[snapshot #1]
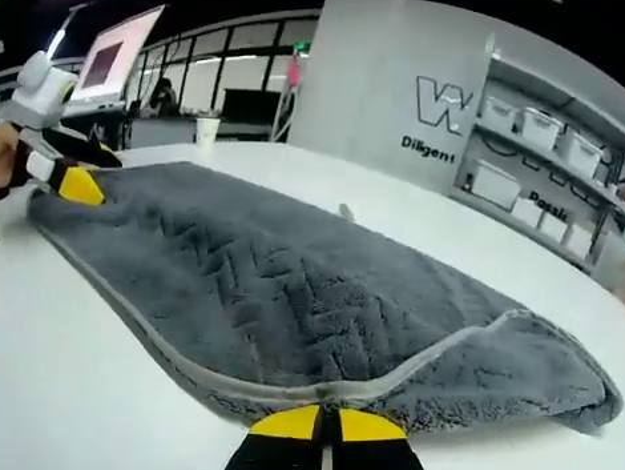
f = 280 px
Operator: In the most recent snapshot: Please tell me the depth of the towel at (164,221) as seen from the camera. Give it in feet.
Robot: 0.8 ft
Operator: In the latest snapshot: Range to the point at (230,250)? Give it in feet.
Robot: 0.7 ft
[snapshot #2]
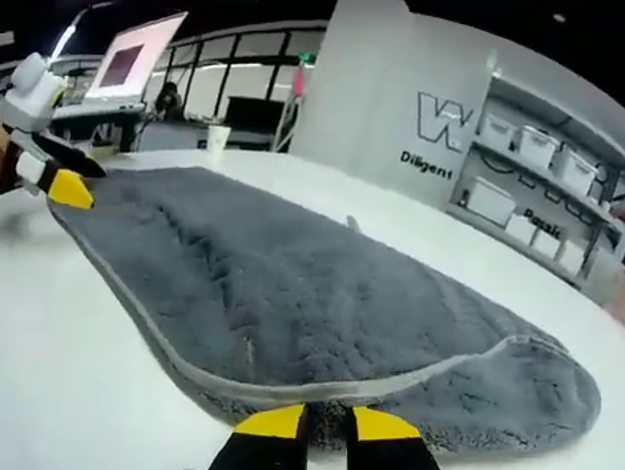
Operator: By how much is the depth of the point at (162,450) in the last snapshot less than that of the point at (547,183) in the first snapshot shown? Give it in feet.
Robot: 5.9 ft
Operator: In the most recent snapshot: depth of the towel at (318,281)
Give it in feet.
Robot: 0.7 ft
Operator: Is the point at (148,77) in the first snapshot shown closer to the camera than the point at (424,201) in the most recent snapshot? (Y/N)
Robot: N
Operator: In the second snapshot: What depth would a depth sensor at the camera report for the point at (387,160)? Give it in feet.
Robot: 8.7 ft
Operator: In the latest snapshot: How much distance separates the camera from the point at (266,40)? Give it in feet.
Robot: 11.7 ft
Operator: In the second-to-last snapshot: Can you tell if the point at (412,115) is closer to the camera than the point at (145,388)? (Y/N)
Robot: N
